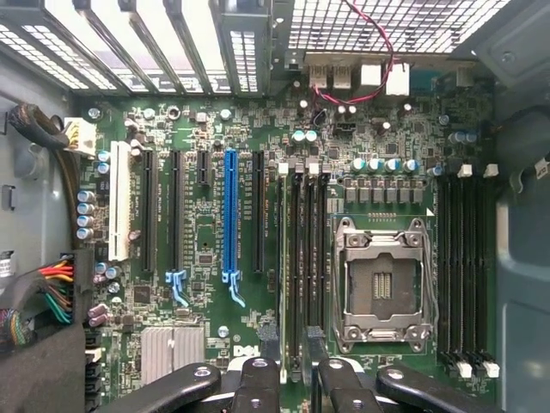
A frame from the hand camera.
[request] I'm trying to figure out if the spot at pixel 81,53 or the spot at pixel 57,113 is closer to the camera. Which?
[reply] spot at pixel 81,53
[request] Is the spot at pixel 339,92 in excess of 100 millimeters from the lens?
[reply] Yes.
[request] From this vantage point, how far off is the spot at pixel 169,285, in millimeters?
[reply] 259
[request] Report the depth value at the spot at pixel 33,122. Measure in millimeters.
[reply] 196
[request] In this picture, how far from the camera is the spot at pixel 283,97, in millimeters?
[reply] 265
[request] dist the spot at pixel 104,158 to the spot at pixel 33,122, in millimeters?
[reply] 58
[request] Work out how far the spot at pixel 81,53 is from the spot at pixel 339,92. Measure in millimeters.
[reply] 174
